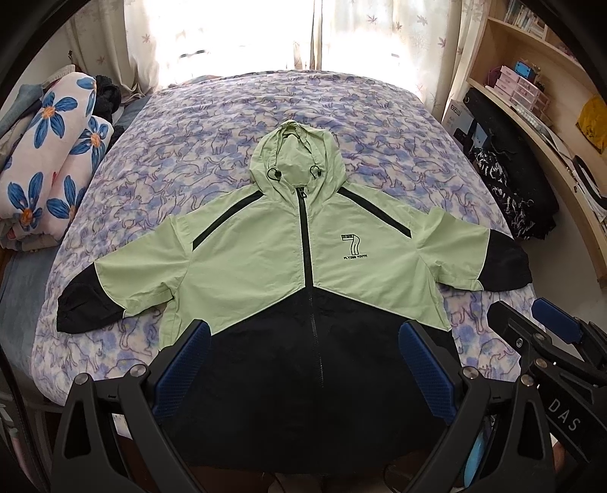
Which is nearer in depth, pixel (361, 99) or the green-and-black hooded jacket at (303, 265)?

the green-and-black hooded jacket at (303, 265)

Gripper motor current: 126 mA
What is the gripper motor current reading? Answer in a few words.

126 mA

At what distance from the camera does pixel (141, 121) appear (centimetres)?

approx. 74.2 centimeters

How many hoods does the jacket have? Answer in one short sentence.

The jacket has one hood.

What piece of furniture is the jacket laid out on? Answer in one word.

Bed

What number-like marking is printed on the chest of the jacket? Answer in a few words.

A black number 7

